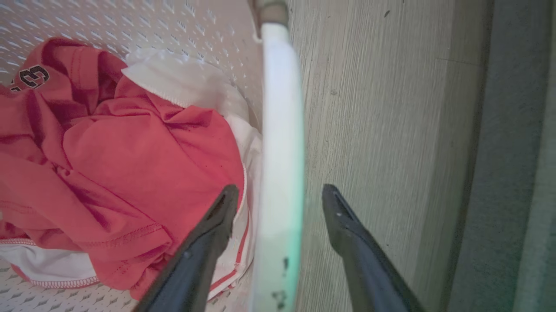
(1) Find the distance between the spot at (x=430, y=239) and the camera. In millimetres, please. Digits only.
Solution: 215
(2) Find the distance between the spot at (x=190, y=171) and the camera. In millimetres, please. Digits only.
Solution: 172
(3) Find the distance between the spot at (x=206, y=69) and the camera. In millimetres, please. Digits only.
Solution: 180
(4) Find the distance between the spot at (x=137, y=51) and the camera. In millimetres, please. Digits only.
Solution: 176
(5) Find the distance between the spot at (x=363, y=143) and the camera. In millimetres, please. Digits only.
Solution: 225
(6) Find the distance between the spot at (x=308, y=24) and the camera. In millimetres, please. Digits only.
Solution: 234
